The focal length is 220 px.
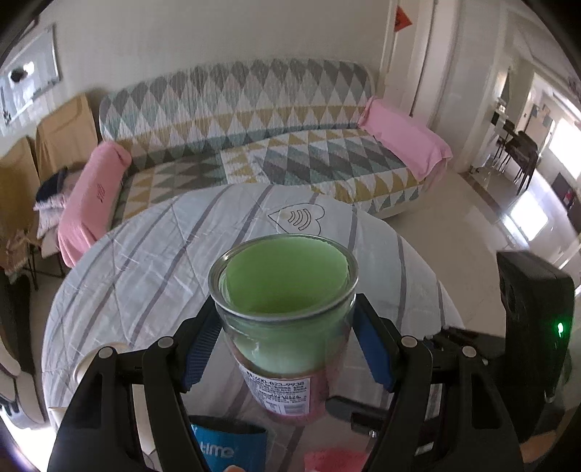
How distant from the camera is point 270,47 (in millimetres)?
903

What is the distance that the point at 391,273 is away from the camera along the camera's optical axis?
23.3 cm

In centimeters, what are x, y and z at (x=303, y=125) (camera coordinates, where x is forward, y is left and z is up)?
(111.8, -10.2, 62.7)

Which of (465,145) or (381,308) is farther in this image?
(465,145)

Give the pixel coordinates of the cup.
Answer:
[285,312]

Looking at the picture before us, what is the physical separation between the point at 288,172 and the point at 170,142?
2.003 feet

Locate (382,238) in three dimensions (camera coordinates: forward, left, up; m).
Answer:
(0.264, -0.124, 0.001)

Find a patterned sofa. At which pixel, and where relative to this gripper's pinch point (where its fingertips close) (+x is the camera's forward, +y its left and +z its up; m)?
(254, 138), offset (0.939, 0.157, 0.556)

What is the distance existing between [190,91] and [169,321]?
41.52 inches

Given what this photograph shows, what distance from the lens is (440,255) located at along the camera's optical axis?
3.708ft

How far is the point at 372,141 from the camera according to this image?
1.105 m

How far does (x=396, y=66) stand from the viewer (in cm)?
161.0

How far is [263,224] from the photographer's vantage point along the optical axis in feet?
0.895

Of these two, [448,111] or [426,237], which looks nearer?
[426,237]

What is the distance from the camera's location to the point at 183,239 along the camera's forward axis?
0.838ft

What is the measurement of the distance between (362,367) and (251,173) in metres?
0.844

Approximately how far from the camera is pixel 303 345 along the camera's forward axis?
0.086m

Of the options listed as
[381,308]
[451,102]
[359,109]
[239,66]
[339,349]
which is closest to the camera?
[339,349]

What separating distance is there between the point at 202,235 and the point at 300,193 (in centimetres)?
14.6
